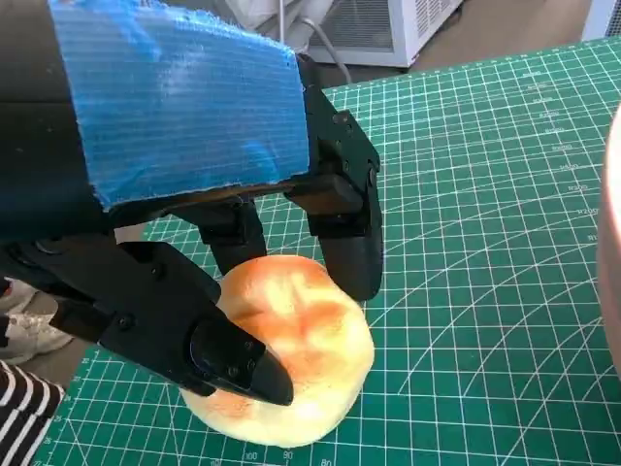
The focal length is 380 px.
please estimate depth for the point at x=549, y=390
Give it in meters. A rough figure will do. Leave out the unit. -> 0.14
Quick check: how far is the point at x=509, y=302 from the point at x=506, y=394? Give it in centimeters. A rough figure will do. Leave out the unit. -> 4
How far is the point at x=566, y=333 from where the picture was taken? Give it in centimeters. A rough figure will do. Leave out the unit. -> 15
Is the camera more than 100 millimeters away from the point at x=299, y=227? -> yes
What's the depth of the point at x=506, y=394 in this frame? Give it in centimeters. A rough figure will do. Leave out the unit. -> 14
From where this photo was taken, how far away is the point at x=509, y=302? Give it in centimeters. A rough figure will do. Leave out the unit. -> 16
